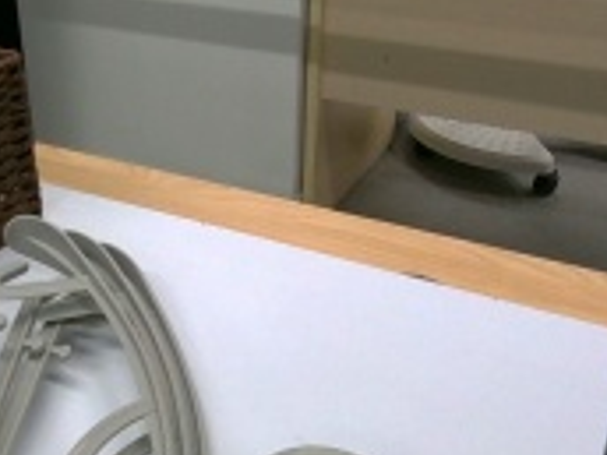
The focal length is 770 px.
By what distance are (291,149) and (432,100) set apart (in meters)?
0.311

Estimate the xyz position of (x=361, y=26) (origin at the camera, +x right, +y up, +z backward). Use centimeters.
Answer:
(10.6, 38.6, -154.8)

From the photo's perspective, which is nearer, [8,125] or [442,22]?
[8,125]

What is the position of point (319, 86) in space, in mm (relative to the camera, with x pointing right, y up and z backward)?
(27, 288, -1631)

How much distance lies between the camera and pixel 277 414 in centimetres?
36.8

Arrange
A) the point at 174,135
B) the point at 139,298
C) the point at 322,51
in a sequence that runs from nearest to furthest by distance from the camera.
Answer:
the point at 139,298, the point at 322,51, the point at 174,135

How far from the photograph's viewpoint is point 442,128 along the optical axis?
2030 millimetres

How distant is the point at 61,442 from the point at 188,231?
21.0cm

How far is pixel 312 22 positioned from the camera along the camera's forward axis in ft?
5.118

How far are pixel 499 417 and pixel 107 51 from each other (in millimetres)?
1550

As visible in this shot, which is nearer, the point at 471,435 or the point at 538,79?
the point at 471,435

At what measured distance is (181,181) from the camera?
0.635 metres

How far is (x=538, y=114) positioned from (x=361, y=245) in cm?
102.2

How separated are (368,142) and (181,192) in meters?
1.456

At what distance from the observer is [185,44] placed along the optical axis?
166.0cm

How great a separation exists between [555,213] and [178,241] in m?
1.558

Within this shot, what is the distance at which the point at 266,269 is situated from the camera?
48.2cm

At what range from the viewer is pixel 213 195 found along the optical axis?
0.616 metres

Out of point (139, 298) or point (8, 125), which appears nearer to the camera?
point (139, 298)

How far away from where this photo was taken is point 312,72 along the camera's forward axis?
160.8 cm

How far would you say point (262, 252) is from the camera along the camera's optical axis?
502mm

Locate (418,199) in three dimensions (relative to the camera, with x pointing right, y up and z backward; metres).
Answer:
(0.275, 0.066, -1.953)

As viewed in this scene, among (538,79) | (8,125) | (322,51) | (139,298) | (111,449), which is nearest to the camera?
(111,449)
